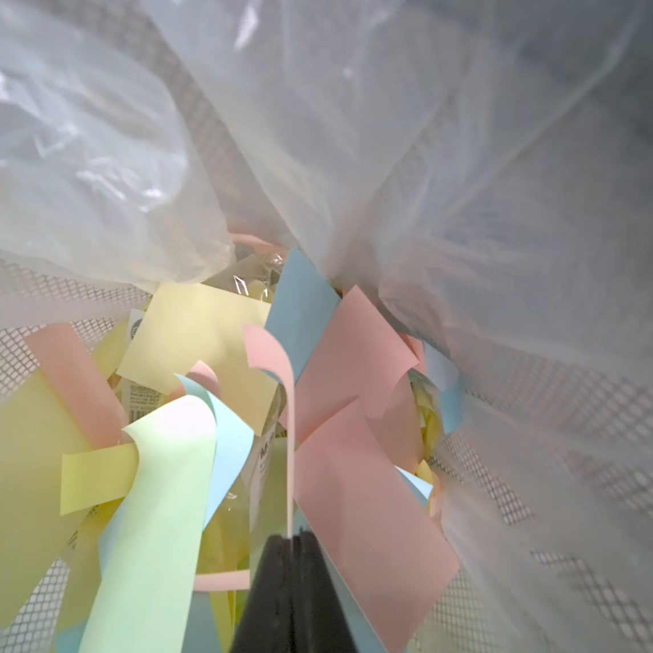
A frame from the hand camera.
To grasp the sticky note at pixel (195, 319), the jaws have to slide left.
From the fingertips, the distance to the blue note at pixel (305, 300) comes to 9.5 cm.
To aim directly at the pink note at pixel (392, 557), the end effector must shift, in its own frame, down.
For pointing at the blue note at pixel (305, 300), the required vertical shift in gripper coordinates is up.
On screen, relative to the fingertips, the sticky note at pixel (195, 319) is higher.
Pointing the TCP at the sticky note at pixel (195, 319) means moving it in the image up.
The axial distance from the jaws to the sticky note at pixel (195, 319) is 9.9 cm.
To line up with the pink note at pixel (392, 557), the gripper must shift right.
